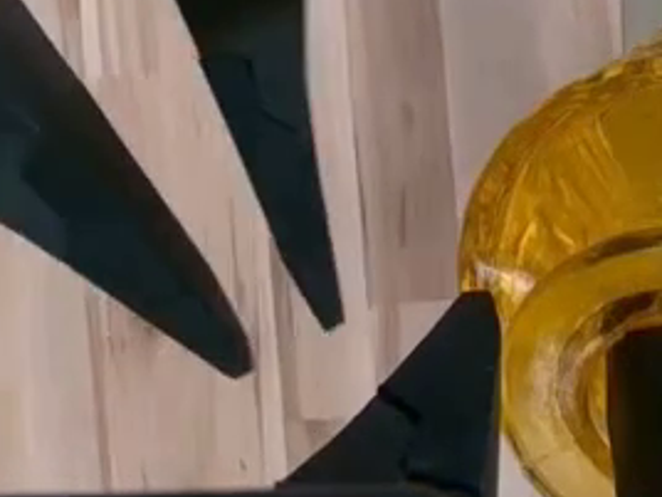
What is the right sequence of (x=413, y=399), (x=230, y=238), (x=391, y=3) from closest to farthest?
(x=413, y=399), (x=391, y=3), (x=230, y=238)

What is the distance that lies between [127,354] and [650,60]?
34.0cm

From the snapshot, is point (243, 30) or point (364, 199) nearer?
point (243, 30)

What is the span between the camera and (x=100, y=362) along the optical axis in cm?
40.8

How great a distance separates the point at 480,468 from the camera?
0.063 m

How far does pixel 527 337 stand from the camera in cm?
9.9

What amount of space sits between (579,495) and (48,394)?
0.361m

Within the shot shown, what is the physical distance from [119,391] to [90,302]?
4.4 cm

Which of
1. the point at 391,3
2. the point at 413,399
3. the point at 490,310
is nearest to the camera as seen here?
the point at 413,399

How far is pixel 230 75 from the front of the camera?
0.112 m

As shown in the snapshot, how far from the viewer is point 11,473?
0.427 meters

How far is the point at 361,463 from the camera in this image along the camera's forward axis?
0.064 metres

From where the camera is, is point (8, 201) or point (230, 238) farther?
point (230, 238)

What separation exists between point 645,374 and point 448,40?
0.943 ft

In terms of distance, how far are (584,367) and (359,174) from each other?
0.883 ft

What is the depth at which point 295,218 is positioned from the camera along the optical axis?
0.126 metres

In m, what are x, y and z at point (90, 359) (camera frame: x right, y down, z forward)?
(-0.111, 0.052, 0.410)

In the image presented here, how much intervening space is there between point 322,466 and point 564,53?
11.71 inches

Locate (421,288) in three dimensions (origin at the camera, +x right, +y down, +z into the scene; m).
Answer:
(0.041, 0.017, 0.353)

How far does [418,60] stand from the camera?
0.349 metres

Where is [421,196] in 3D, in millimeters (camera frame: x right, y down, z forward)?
(41, -23, 351)

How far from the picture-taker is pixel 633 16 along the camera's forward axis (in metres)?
0.183

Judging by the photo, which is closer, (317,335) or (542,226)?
(542,226)
